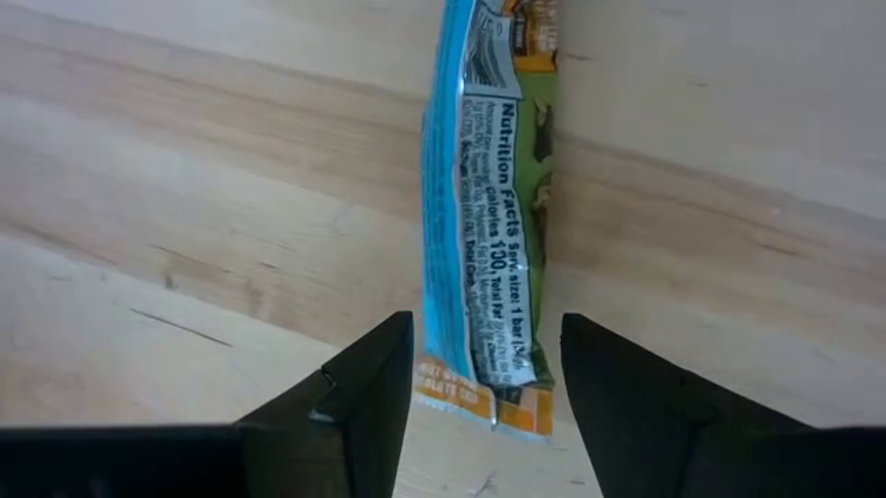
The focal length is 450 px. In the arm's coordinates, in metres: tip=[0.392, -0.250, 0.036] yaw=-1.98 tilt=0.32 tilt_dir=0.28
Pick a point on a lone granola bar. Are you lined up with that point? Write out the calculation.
Lone granola bar: pixel (485, 235)
Where the gripper would land: (488, 331)
Offset right in the image ≈ 0.000 m
Offset up in the image ≈ 0.024 m
Image right, in the arm's axes = (cos(yaw), sin(yaw)) = (cos(-1.98), sin(-1.98)) = (-0.398, -0.917)
Image up, in the arm's axes = (-sin(yaw), cos(yaw)) = (0.917, -0.398)
Move = offset right × image right + offset up × image up = 0.000 × (-0.398, -0.917) + 0.024 × (0.917, -0.398) = (0.022, -0.010) m
New position = tip + move = (0.392, -0.250) + (0.022, -0.010) = (0.414, -0.260) m
Length of the move = √(0.022² + (-0.010)²) = 0.024 m
Lined up (within 0.02 m)? 0.024 ≥ 0.02, so no
